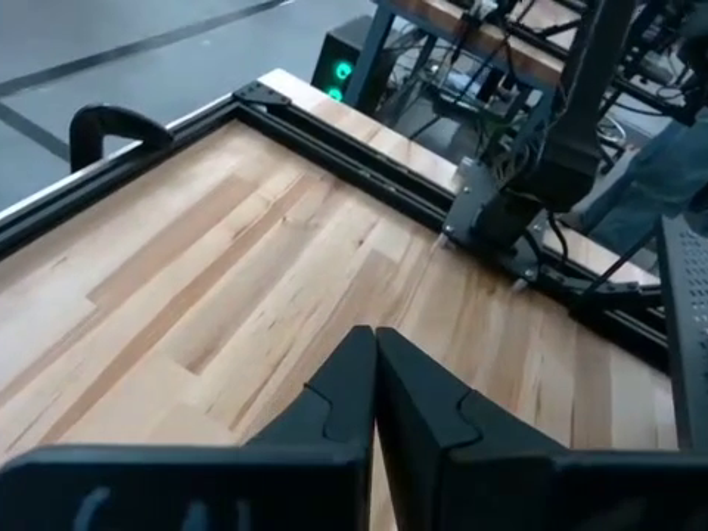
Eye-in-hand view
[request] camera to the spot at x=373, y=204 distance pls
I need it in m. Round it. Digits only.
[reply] 0.6
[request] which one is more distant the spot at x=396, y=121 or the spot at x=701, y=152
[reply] spot at x=396, y=121
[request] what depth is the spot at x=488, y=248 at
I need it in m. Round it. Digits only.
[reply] 0.6
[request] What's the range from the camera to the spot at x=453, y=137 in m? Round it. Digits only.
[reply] 2.5
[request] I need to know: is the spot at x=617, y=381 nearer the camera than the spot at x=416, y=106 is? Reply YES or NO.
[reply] YES.
